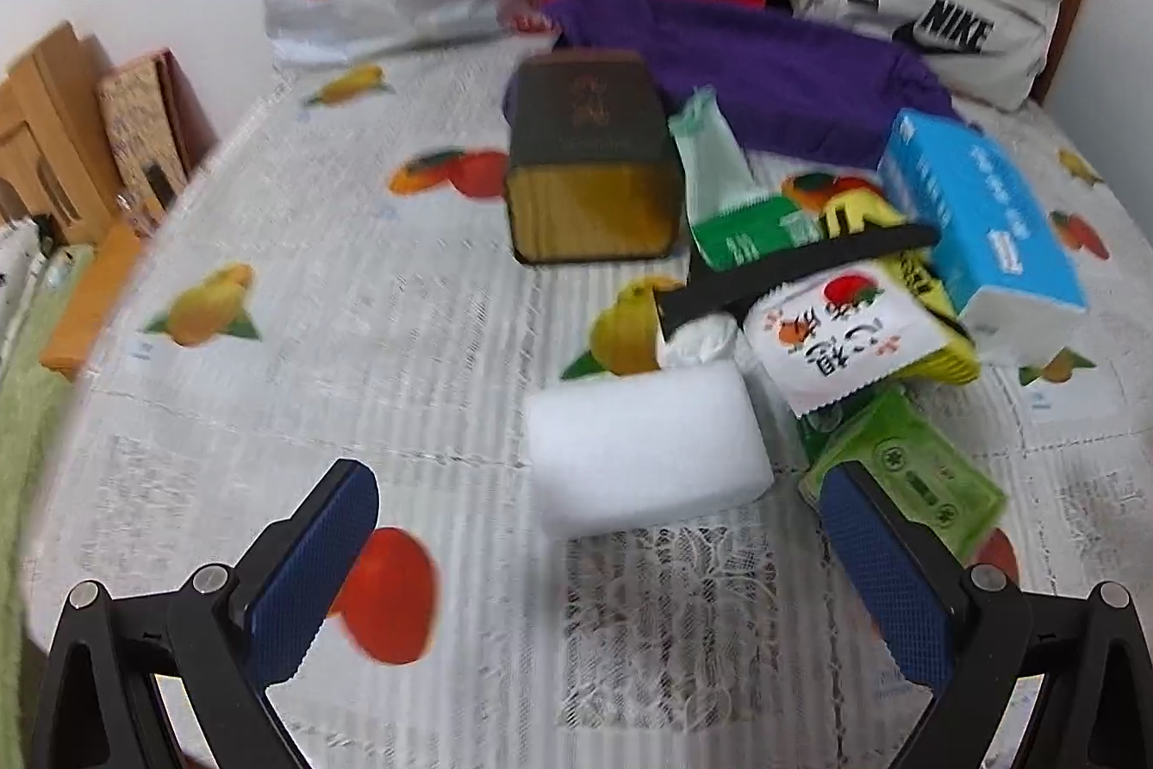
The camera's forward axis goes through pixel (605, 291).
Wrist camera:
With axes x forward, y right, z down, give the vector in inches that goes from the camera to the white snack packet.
(6.9, 3.3, 0.3)

